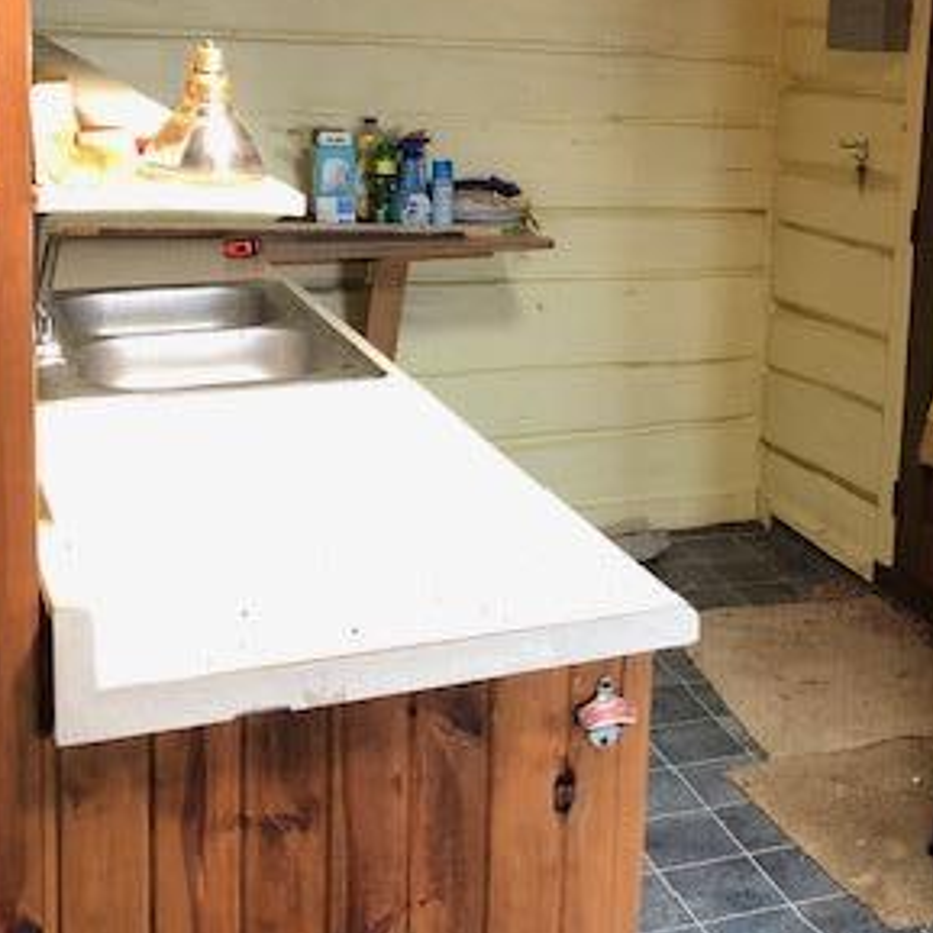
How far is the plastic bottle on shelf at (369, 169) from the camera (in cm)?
424.6
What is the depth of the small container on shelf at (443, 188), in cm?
427.3
